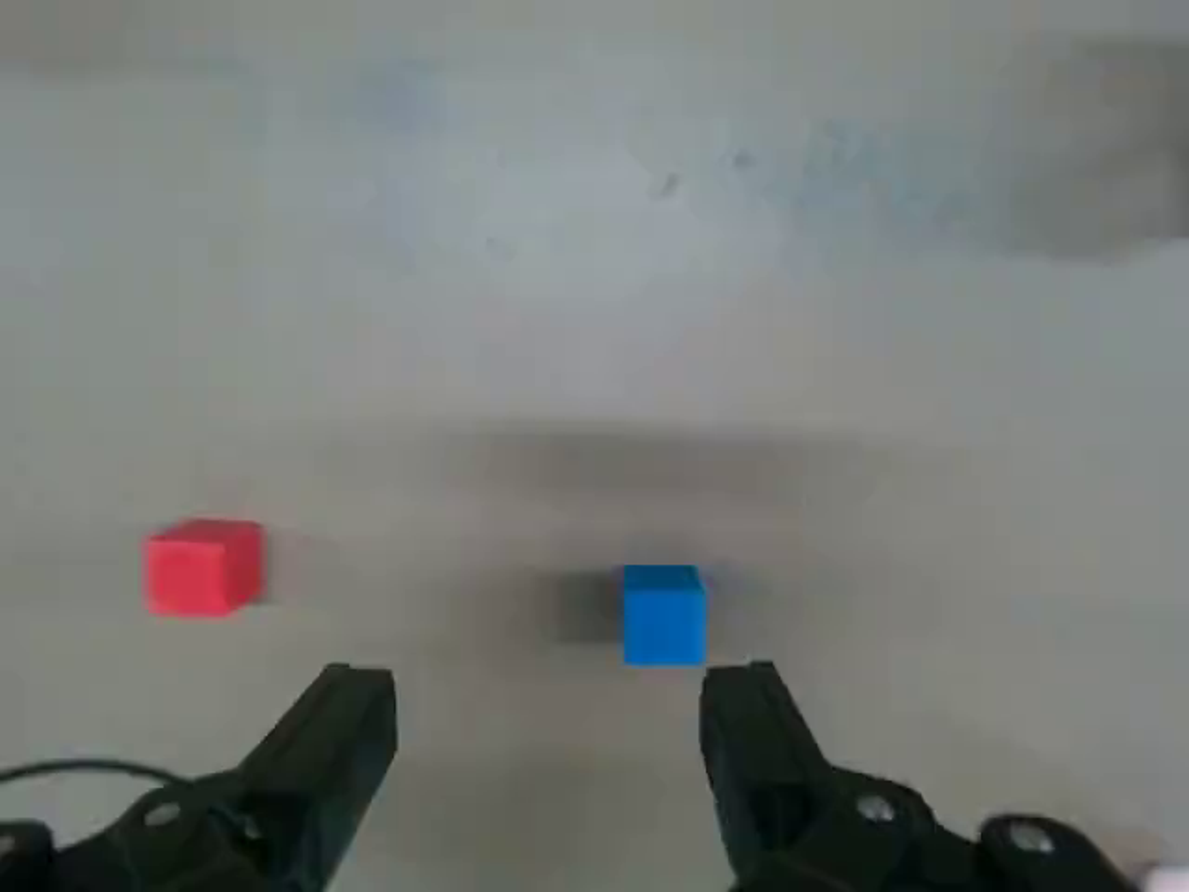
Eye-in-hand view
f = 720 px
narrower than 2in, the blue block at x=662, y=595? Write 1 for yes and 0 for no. 1
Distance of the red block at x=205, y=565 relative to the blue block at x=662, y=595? 7.8in
